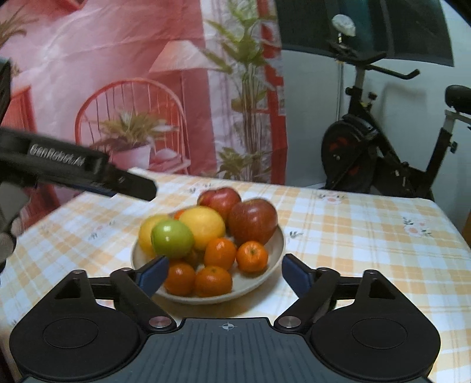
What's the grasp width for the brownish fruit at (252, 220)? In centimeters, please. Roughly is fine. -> 6 cm
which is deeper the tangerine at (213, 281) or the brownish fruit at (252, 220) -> the brownish fruit
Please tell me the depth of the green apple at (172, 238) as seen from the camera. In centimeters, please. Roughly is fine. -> 22 cm
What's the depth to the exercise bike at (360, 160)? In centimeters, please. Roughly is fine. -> 106 cm
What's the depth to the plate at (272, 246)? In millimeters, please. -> 265 mm
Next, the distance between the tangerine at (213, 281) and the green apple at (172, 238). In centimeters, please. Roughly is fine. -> 6 cm
